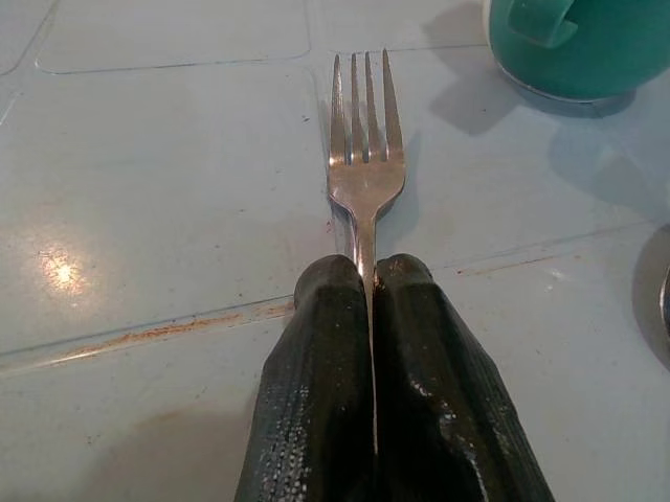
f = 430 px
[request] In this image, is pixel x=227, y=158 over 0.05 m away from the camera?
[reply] yes
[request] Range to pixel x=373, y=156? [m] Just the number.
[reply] 0.133
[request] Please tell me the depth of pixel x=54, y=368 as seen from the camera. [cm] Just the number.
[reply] 9.0
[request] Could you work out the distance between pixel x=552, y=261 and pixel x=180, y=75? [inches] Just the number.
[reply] 5.3
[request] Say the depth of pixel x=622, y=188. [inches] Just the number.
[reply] 5.3
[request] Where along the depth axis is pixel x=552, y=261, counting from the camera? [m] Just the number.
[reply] 0.115
